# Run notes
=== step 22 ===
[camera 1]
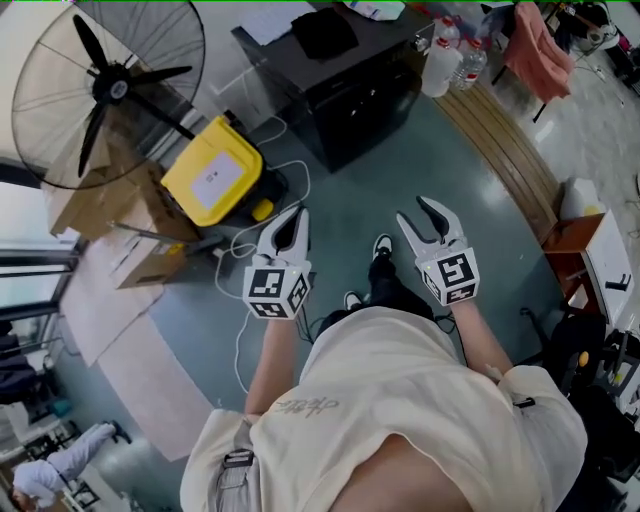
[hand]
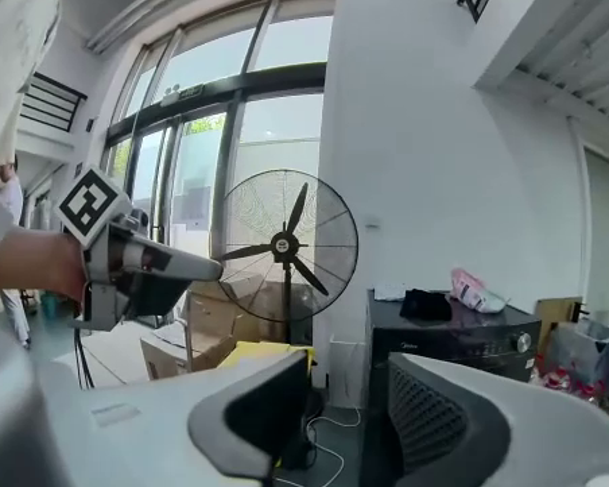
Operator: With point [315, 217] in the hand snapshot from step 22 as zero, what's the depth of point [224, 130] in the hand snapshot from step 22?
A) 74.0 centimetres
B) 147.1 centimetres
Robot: A
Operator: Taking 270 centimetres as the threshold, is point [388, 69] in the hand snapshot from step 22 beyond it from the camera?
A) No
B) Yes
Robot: A
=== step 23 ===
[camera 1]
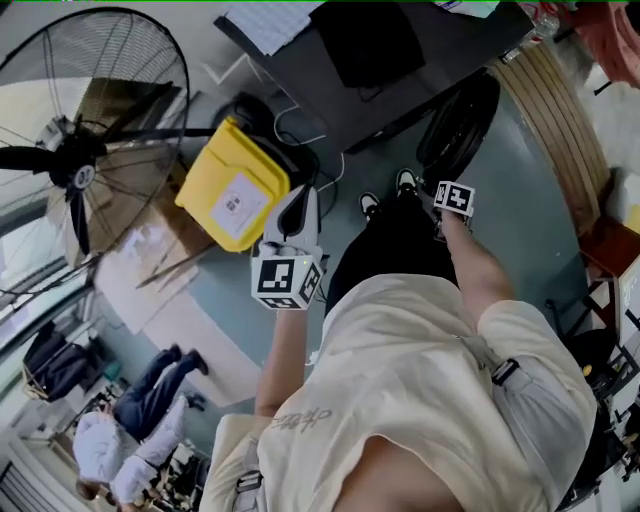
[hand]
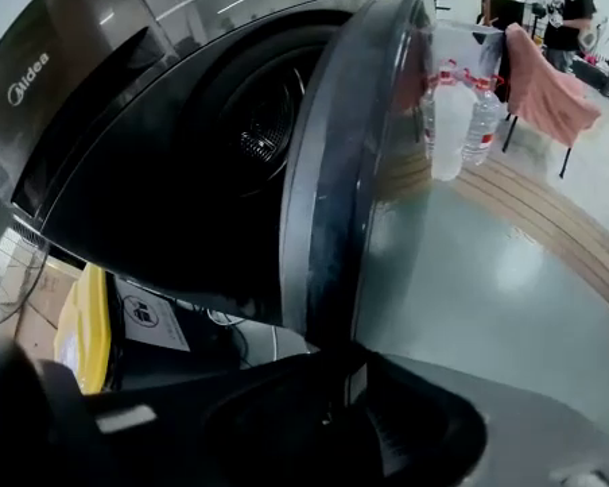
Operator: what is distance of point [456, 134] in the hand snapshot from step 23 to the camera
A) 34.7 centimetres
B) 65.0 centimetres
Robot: B
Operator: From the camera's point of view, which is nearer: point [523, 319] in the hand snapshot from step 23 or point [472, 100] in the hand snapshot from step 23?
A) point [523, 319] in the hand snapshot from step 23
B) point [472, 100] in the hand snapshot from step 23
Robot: A
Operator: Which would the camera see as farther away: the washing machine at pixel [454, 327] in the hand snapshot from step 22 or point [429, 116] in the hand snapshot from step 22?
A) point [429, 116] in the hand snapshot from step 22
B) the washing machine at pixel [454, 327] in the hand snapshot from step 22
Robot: A
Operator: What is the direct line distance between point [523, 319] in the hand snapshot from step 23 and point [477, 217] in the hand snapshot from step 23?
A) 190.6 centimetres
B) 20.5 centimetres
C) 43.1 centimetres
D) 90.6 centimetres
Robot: C
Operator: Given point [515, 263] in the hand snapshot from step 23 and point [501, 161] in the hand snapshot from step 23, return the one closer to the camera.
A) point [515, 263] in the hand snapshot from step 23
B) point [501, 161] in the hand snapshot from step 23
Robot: A
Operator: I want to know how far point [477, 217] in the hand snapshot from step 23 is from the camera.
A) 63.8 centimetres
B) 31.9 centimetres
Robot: A
